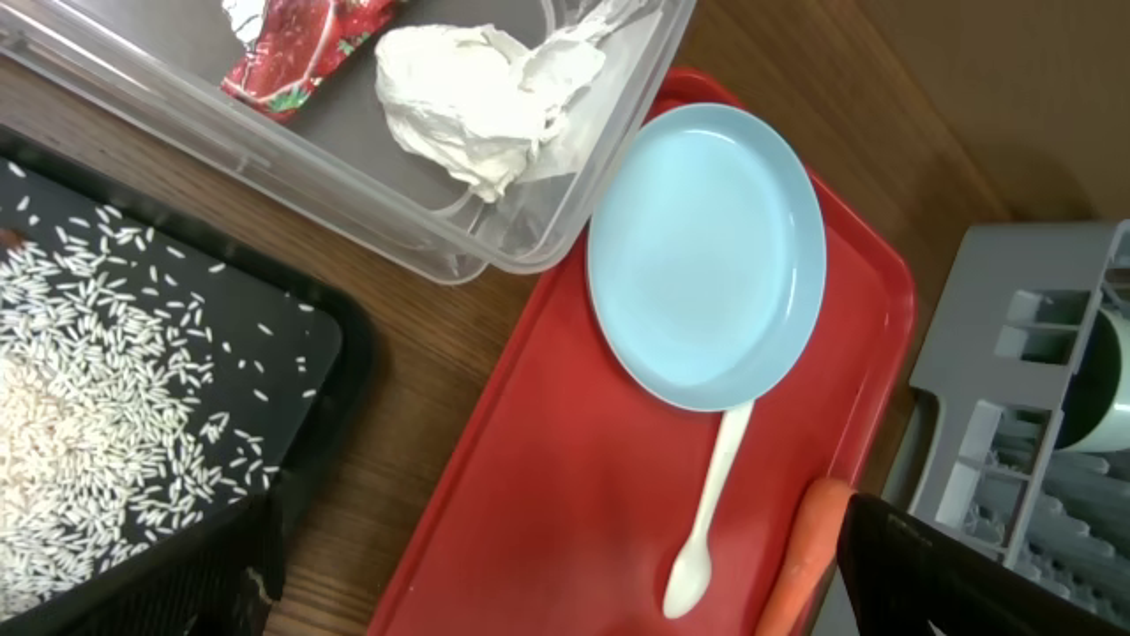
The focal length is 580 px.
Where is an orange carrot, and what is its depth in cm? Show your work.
Pixel: (809, 553)
Opposite edges: (786, 554), (827, 569)
Apparent size = sqrt((827 - 786)**2 + (569 - 554)**2) = 44 px
Real size ~ 2.9 cm
Depth = focal length * real size / apparent size = 580 * 2.9 / 44 = 38.2 cm
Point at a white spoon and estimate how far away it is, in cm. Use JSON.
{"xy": [689, 582], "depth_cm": 36.6}
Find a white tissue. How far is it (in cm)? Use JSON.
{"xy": [477, 94], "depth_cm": 24.0}
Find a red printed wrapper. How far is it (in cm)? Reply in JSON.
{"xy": [315, 29], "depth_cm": 24.5}
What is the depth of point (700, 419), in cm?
37.2
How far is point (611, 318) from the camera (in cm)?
33.4
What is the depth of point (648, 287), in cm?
34.5
